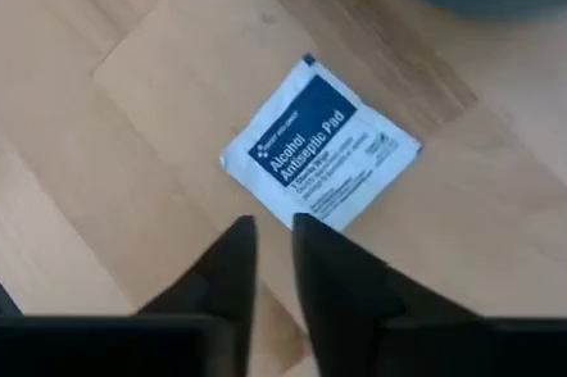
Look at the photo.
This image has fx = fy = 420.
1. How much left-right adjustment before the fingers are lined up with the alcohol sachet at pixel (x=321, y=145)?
Right 1.8 cm.
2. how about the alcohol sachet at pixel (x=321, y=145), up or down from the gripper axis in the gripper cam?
Up.
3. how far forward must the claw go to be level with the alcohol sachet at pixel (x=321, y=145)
Around 3.2 cm.
